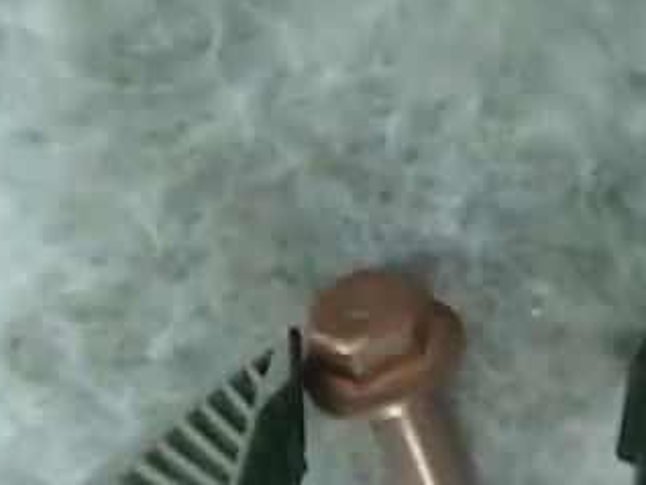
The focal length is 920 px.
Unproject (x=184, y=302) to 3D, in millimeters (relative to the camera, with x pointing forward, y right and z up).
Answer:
(119, -18, -8)

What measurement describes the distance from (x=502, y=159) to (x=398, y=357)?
0.088 ft

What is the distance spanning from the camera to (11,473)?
0.132 m

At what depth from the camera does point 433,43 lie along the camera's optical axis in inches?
4.07

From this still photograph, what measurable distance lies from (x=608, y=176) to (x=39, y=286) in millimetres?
72

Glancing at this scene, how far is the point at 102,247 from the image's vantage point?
0.116 metres

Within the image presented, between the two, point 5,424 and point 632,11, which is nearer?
point 632,11

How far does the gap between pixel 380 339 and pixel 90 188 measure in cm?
3.9

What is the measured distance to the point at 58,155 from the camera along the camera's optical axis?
0.366 feet

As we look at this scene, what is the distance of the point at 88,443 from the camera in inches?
5.06

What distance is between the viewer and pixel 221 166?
4.35 inches

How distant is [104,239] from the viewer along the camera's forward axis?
11.6 centimetres

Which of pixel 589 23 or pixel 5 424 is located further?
pixel 5 424

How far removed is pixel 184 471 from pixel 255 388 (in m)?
0.015

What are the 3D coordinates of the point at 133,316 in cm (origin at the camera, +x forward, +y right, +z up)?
(12.0, -2.4, -1.0)

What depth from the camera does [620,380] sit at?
12.2 cm
